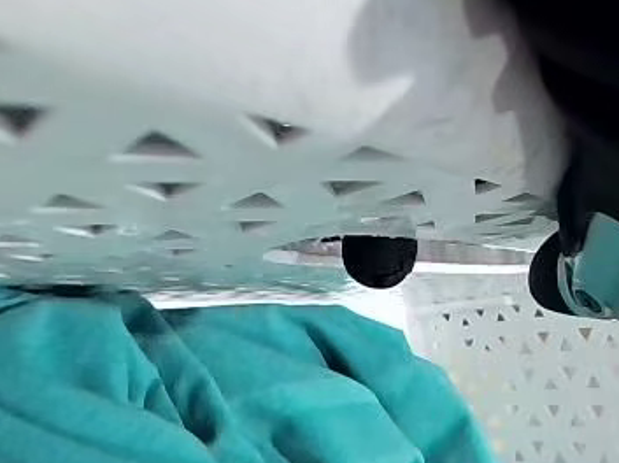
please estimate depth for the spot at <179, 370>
Close to 14.1 centimeters.
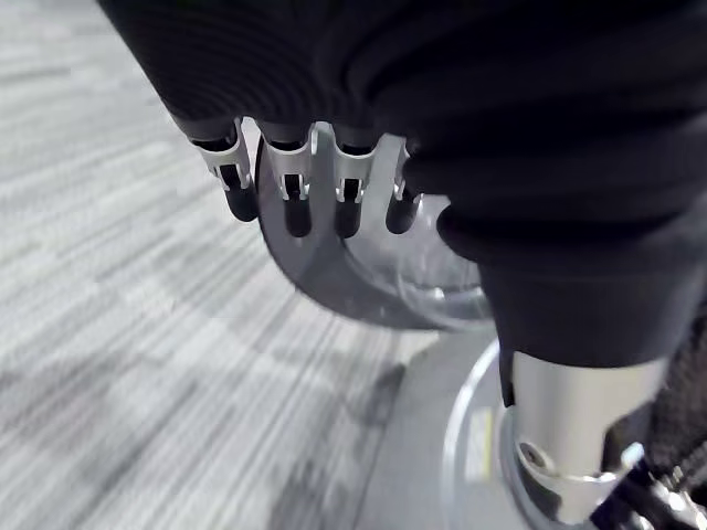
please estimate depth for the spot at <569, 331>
Close to 6.6 centimeters.
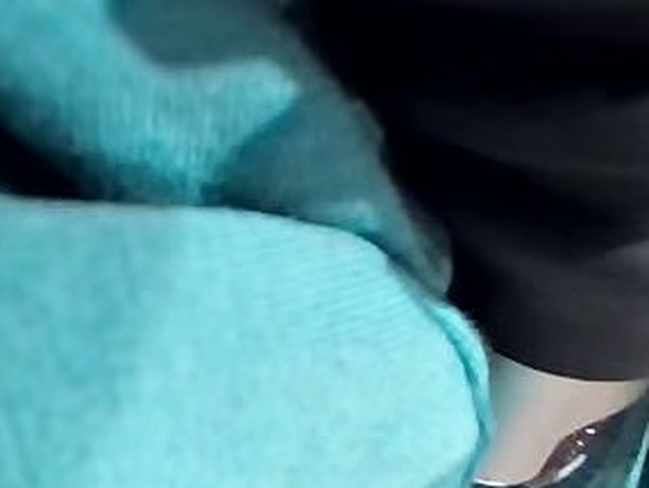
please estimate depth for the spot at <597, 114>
Close to 6.1 centimeters.
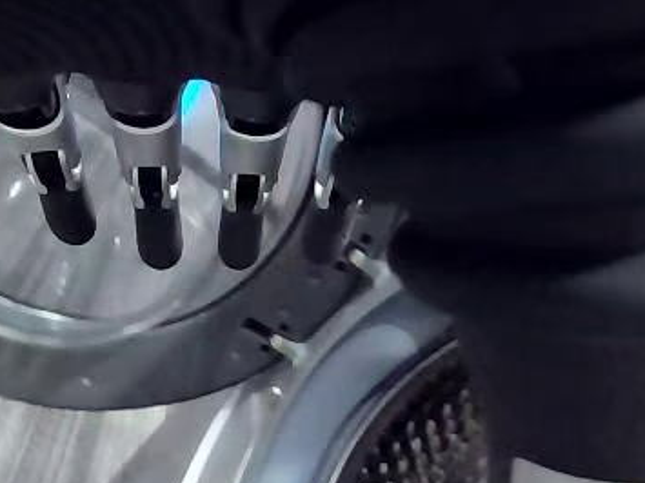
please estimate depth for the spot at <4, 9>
Close to 6.2 centimeters.
